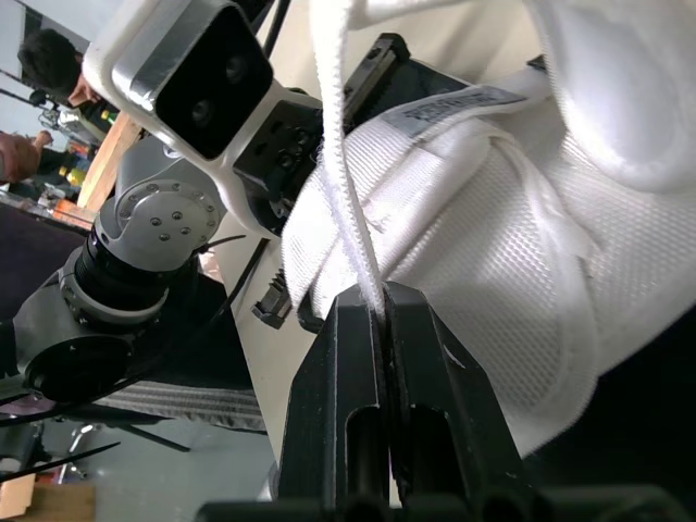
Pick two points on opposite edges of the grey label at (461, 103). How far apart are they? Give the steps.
Real size ≈ 3.4 cm
Edge pixels: (394, 126), (502, 90)
Size in pixels = sqrt((502 - 394)^2 + (126 - 90)^2) = 114 px
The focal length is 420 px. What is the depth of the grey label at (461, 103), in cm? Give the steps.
Depth = focal length * real size / size in pixels = 420 * 3.4 / 114 = 12.5 cm
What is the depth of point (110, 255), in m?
0.227
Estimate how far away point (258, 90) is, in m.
0.146
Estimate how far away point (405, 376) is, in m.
0.064
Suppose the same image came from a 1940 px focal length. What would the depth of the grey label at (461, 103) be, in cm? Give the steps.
Depth = focal length * real size / size in pixels = 1940 * 3.4 / 114 = 57.9 cm
